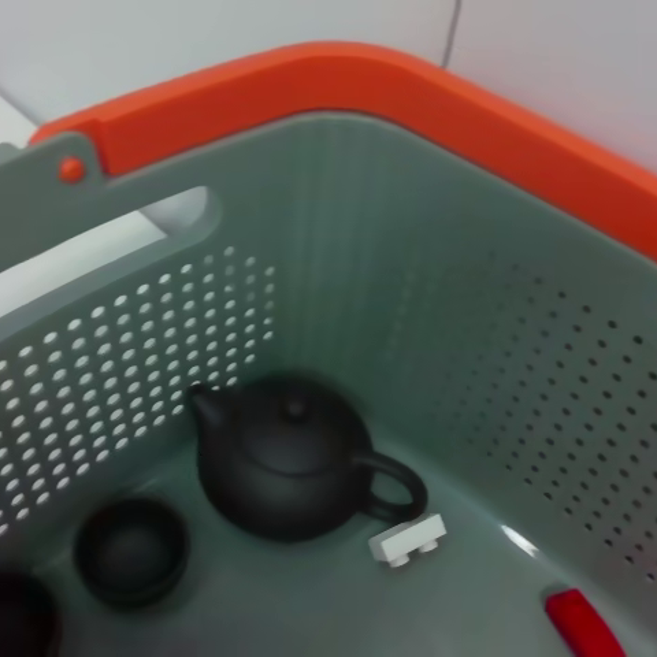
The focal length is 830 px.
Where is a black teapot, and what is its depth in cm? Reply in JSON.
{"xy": [288, 459], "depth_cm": 35.7}
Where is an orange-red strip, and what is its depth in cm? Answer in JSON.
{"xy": [159, 122], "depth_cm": 28.3}
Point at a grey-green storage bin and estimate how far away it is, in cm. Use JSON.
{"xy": [405, 240], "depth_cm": 34.4}
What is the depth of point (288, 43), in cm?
37.9
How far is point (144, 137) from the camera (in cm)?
28.3
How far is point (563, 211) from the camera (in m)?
0.294
